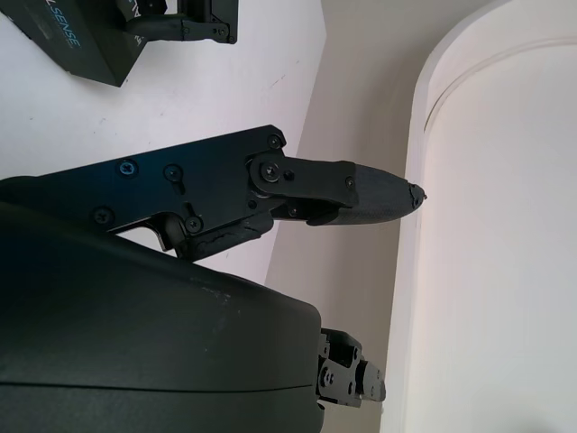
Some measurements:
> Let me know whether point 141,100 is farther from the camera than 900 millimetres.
No
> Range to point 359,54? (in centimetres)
101.1 centimetres
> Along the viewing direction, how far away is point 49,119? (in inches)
10.5 inches
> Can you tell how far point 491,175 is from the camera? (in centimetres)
81.6 centimetres
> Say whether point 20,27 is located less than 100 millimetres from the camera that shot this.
No
